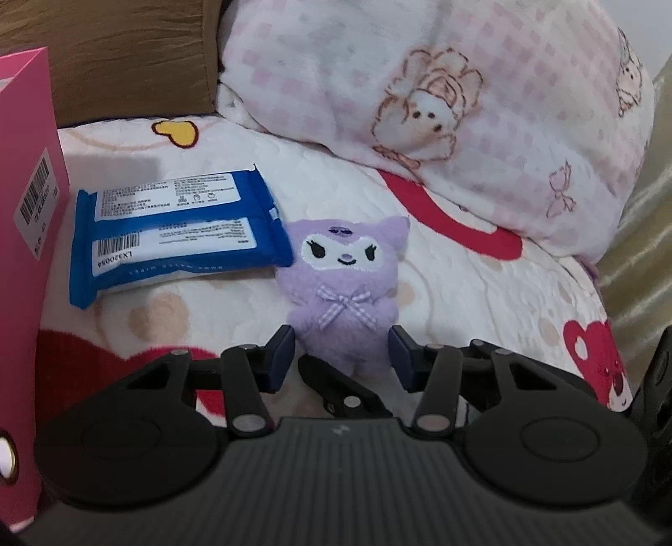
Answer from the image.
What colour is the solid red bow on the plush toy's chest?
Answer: The bow isn't solid red; it is a purple and white checked one.
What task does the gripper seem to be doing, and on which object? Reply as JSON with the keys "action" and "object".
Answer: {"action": "grasping", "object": "purple plush toy"}
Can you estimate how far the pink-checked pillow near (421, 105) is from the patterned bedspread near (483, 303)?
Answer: 18.8 cm
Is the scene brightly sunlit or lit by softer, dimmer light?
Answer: Softer, dimmer light
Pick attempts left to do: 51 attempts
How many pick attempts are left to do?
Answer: 51 attempts
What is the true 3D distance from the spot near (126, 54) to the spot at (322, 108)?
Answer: 16.9 cm
